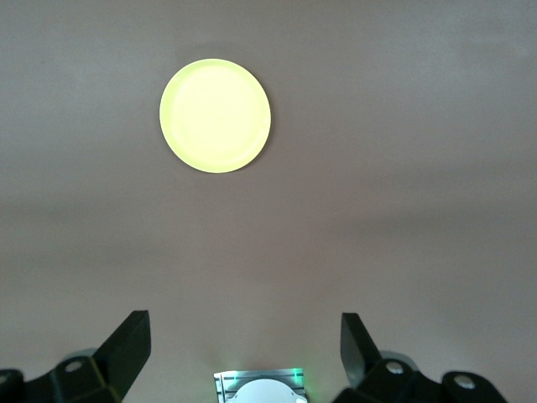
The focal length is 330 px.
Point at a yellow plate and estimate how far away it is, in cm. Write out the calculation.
Location: (215, 108)
Endpoints: (215, 59), (215, 172)
Size in the image = 172 − 59 = 113 px
Real size ≈ 18.8 cm
Distance from the camera = focal length × real size ÷ size in the image = 330 × 18.8 ÷ 113 = 54.9 cm
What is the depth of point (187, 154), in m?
0.572
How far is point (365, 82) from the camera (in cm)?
54.3
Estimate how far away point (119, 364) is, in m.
0.119
